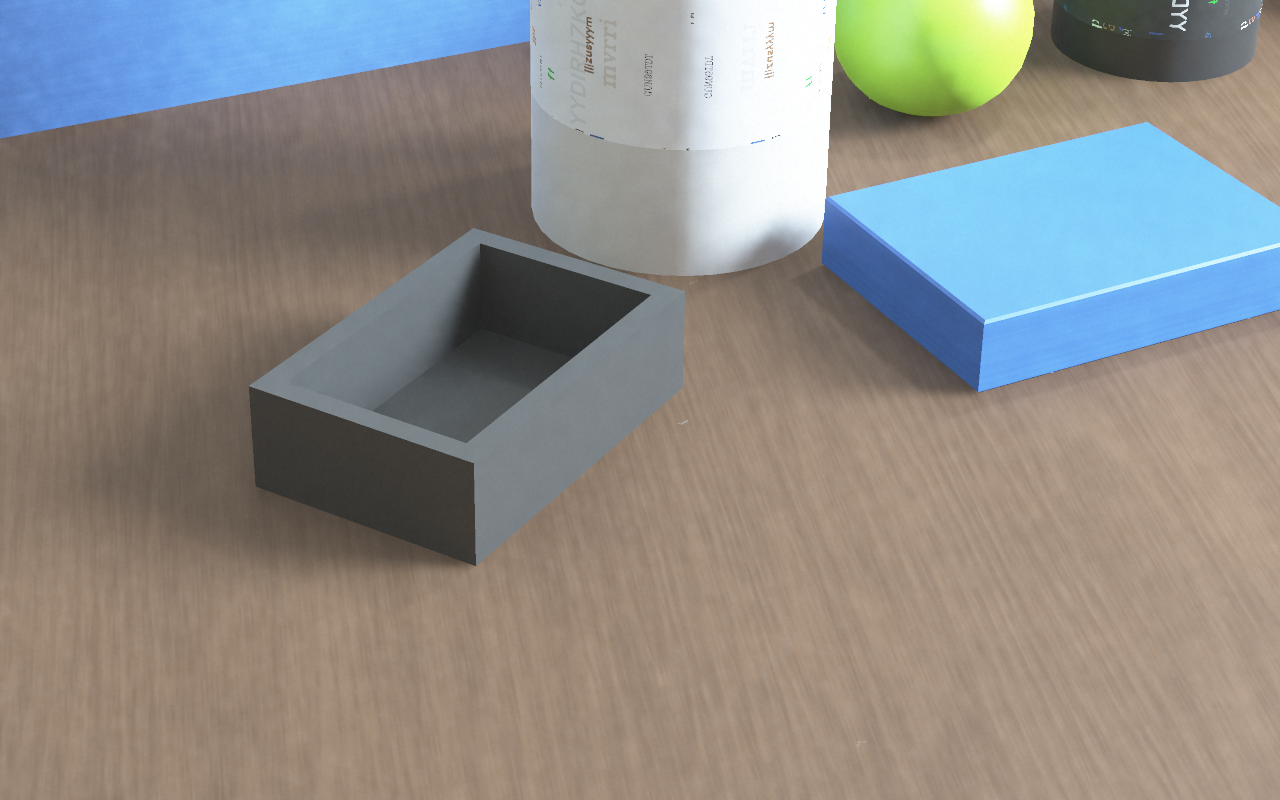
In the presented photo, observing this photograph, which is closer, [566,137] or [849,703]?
[849,703]

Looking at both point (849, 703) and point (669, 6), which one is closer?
point (849, 703)

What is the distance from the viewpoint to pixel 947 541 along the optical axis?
2.267 ft

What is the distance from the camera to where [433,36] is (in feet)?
3.046

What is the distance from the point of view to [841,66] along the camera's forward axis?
932 mm

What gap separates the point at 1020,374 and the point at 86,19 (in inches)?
12.49

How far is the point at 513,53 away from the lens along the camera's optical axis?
93.7 centimetres

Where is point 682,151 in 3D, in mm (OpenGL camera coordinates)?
(12, 69, -785)

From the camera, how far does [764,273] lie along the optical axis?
0.808m

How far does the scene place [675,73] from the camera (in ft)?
2.536

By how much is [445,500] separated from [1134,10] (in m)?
0.351

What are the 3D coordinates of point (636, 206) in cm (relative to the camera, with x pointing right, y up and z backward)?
(-0.1, 5.5, -79.6)

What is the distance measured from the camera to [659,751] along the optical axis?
0.618 metres

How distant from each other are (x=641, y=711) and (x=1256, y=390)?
0.720ft

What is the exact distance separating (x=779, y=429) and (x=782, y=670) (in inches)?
4.15

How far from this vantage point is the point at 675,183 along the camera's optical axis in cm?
79.1
